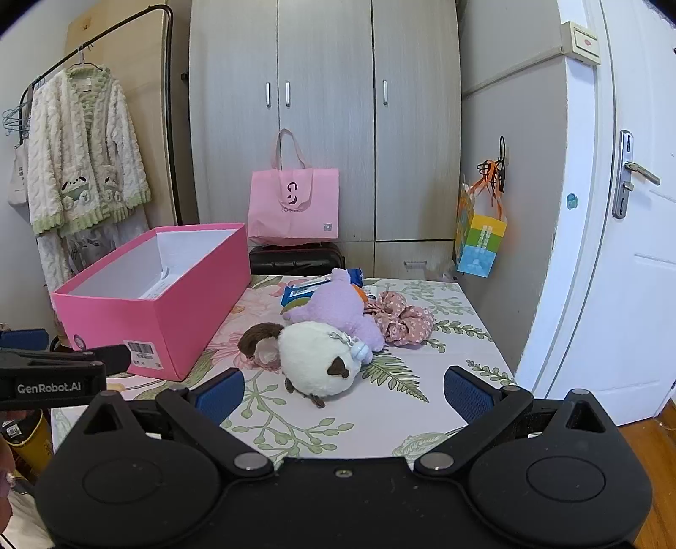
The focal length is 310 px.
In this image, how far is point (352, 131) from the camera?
1.04 m

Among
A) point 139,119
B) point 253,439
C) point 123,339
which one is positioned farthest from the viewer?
point 139,119

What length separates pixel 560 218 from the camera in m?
0.57

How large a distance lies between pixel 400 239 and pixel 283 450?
3.630ft

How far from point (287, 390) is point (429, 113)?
1.13 m

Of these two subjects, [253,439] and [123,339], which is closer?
[253,439]

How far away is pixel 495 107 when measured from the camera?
796 millimetres

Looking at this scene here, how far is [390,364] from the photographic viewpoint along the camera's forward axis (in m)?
0.37

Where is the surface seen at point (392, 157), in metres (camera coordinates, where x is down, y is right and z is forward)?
(-0.536, 0.186, 1.093)

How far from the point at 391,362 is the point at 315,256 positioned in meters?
0.74

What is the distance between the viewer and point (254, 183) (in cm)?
104.0

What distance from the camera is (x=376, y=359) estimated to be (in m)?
0.38

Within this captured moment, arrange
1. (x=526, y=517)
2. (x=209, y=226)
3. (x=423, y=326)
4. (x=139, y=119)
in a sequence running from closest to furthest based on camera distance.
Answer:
(x=526, y=517) < (x=423, y=326) < (x=209, y=226) < (x=139, y=119)

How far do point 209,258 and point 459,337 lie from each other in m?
0.35

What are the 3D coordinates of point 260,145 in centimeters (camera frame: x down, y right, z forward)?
(-57.1, -30.3, 103.7)

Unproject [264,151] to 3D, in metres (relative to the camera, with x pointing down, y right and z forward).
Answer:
(-0.549, -0.290, 1.050)

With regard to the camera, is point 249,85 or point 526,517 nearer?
point 526,517

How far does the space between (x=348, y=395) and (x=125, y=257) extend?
438 mm

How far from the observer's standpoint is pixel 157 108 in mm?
990

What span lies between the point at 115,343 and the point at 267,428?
215 millimetres

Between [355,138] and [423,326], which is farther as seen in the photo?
[355,138]

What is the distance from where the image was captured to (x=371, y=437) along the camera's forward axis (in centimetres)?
27.1

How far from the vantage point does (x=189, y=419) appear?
0.07 m
